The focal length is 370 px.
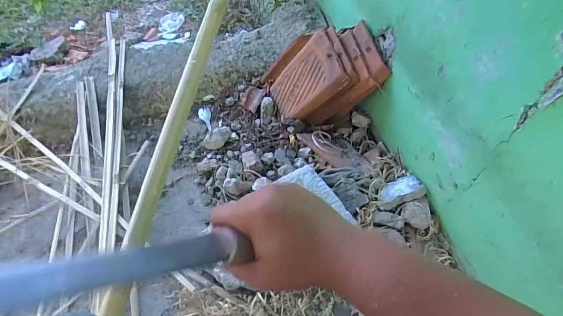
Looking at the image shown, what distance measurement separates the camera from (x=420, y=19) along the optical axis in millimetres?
760

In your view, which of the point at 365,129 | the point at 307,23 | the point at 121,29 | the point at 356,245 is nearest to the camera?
the point at 356,245

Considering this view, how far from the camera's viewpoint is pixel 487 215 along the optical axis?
0.685 metres

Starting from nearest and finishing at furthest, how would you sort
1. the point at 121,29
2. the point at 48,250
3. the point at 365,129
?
1. the point at 48,250
2. the point at 365,129
3. the point at 121,29

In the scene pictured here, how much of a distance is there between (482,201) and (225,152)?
619 millimetres

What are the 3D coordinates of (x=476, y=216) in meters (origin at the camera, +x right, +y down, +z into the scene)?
(0.379, 0.114, 0.711)

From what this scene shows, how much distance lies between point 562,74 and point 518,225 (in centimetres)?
26.1

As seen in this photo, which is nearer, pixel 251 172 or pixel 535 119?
pixel 535 119

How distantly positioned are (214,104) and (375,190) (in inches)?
21.26

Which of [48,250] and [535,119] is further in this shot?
[48,250]

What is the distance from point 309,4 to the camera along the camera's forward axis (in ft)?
3.952

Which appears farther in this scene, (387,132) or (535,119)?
(387,132)

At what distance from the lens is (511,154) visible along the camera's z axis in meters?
0.605

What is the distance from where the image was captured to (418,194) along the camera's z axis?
0.835m

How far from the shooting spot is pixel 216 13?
357mm

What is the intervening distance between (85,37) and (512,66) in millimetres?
1983

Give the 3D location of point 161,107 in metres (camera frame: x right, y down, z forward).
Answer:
(-0.355, -0.149, 1.082)

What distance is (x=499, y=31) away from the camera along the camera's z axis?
583 millimetres

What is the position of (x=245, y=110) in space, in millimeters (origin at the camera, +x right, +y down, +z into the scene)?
(-107, -140, 1079)

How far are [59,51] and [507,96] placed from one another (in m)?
1.872

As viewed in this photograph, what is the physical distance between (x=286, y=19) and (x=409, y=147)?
600 millimetres

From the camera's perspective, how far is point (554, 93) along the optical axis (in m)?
0.513

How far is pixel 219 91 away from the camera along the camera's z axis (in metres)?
1.117
